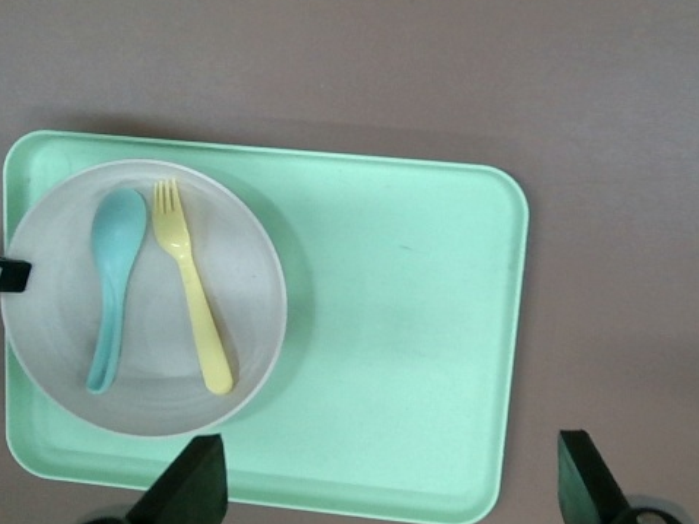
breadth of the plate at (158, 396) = 19 centimeters
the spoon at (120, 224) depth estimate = 38 centimeters
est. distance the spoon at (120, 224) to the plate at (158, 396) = 13 centimeters
